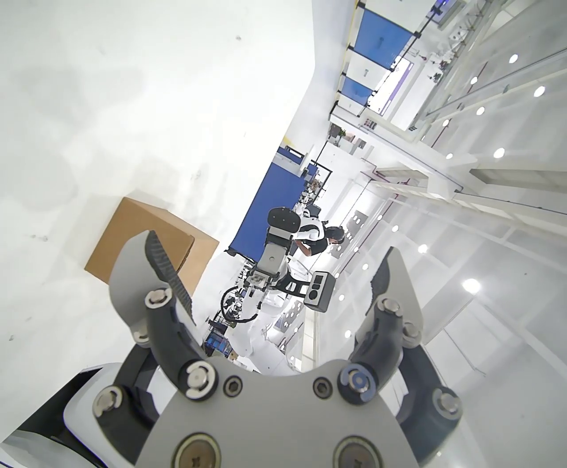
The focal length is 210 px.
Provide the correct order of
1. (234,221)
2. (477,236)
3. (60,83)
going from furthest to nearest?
(477,236) > (234,221) > (60,83)

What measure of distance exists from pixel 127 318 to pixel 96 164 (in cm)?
14.2

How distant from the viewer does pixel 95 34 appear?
0.104m

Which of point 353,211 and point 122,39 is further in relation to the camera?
point 353,211

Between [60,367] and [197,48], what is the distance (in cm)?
37.6

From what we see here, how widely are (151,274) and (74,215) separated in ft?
0.454

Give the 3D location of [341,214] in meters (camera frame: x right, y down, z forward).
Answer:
(2.553, -0.978, 8.264)

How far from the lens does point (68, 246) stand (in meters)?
0.165

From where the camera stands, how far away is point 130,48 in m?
0.127

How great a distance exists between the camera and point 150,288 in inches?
3.01

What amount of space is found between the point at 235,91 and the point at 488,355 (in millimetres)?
9002

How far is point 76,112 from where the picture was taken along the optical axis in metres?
0.120

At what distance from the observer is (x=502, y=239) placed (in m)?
6.391

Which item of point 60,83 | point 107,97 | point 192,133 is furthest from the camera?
point 192,133

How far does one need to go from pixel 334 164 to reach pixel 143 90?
28.090 feet

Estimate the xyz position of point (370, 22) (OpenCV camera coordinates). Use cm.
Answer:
(155.2, -355.5, 318.8)

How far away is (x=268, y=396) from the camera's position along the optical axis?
0.180 ft

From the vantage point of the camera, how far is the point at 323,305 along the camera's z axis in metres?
0.358

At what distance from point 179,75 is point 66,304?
239 millimetres

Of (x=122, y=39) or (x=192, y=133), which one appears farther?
(x=192, y=133)

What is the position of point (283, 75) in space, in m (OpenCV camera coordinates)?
(0.014, -0.306, 0.383)

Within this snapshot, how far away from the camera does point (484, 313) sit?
6.189m

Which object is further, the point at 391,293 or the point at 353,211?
the point at 353,211
